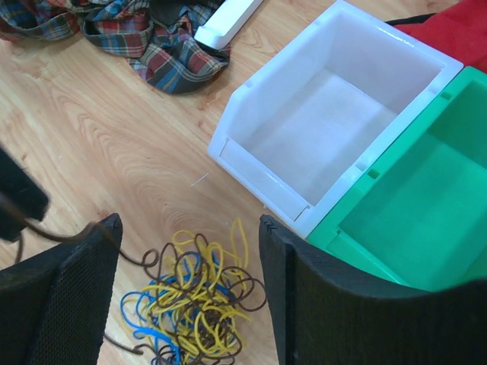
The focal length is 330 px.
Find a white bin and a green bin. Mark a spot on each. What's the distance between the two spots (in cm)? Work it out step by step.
White bin: at (317, 113), depth ≈ 34.3 cm
Green bin: at (428, 223), depth ≈ 28.8 cm
Gap in the image plane ≈ 13.5 cm
Depth gap = 34.3 − 28.8 = 5.5 cm
Straight-line distance = √(gap in the image plane² + depth gap²) = √(13.5² + 5.5²) = 14.6 cm
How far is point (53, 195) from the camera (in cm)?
35.3
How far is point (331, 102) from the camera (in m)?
0.346
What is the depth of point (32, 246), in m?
0.336
